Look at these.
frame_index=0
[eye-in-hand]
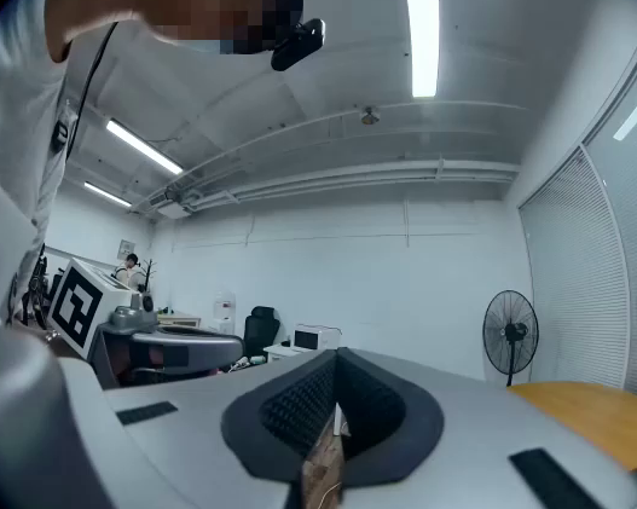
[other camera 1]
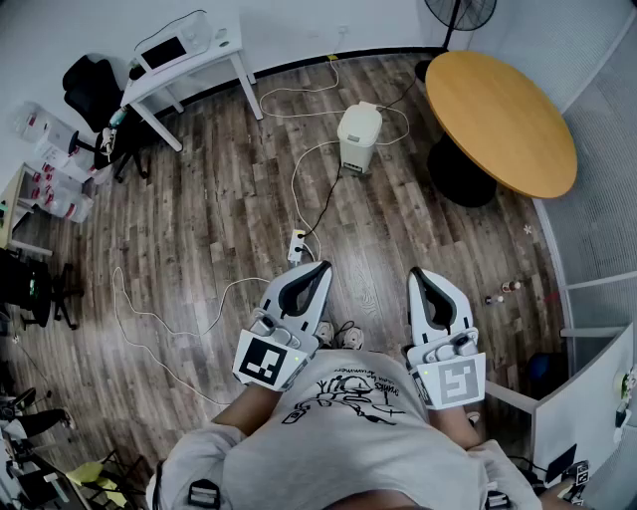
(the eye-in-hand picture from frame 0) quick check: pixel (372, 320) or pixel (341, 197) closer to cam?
Pixel (372, 320).
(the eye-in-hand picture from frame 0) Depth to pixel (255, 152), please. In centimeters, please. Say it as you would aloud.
Three hundred six centimetres.
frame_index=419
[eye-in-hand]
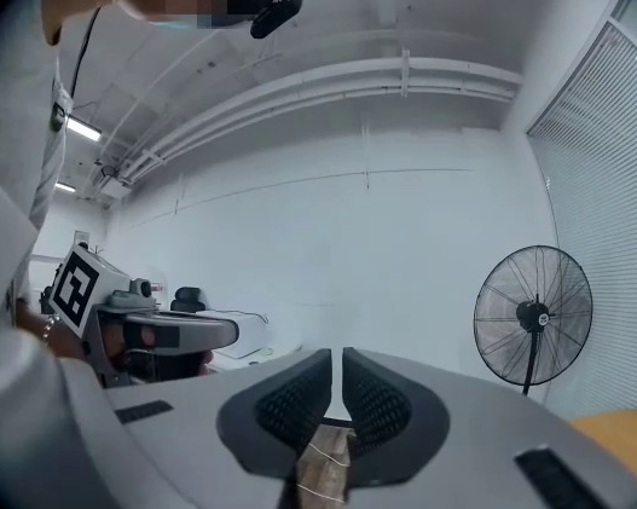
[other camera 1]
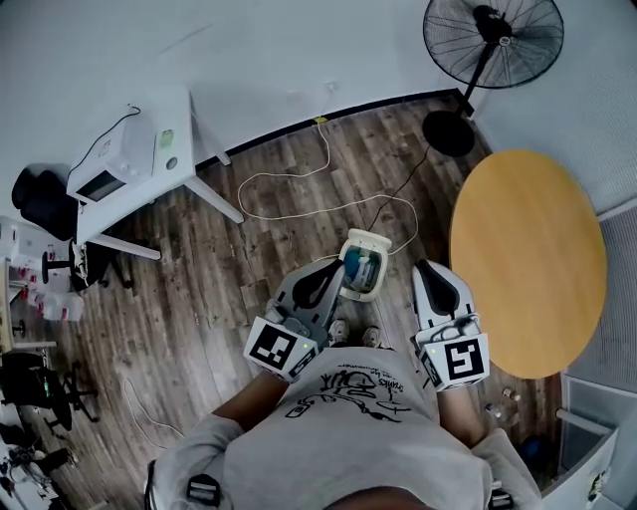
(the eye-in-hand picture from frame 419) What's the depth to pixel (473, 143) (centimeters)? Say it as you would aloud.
One hundred twenty-three centimetres.
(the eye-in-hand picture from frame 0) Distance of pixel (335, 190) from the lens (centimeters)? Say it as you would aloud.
Two hundred eighty-one centimetres.
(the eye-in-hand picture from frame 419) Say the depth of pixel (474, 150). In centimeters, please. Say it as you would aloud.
One hundred twenty-two centimetres.
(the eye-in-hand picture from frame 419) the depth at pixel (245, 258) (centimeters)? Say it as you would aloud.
One hundred seventy-five centimetres.
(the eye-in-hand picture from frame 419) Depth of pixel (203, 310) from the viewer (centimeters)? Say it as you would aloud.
One hundred eighty centimetres.
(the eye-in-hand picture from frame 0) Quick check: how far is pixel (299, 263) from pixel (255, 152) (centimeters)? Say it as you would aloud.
Two hundred twenty centimetres.
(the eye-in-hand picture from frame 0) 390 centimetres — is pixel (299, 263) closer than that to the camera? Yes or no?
Yes.
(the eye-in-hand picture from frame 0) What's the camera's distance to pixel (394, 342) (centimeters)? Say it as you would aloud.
One hundred ninety-one centimetres.
